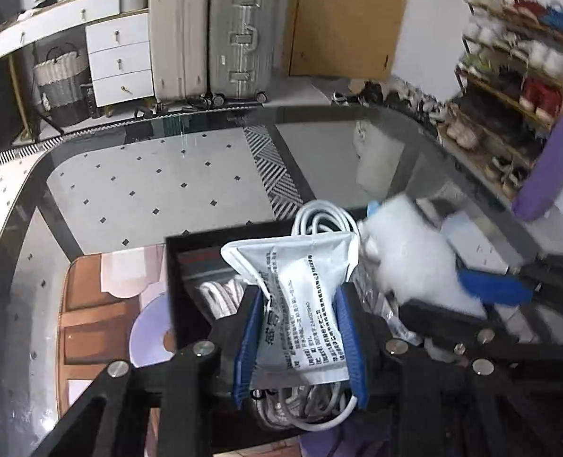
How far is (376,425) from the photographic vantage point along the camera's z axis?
0.500ft

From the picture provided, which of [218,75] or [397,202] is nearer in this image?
[397,202]

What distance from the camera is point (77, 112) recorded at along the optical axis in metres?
1.28

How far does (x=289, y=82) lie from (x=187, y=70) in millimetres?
783

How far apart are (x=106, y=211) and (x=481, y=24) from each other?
1674mm

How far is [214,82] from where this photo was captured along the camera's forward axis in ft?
4.57

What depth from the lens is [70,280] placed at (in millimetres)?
207

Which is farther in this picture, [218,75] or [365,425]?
[218,75]

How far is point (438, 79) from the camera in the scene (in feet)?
5.30

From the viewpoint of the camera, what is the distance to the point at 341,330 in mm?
107

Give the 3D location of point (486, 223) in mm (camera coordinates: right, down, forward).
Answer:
(262, -5, 305)

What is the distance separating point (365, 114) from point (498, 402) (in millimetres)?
557

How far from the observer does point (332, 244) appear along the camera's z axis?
5.66 inches

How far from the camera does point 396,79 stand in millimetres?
2019

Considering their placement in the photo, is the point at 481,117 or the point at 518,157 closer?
the point at 518,157

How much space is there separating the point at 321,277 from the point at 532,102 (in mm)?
1442

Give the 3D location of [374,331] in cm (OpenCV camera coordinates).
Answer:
(3.1, 3.5, 9.0)

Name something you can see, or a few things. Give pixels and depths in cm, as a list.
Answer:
- shoe rack [520, 83]: 91.2 cm
- foam [416, 268]: 13.6 cm
- printed mat [90, 320]: 18.6 cm
- black box [175, 277]: 14.7 cm
- silver foil packet [303, 282]: 13.8 cm
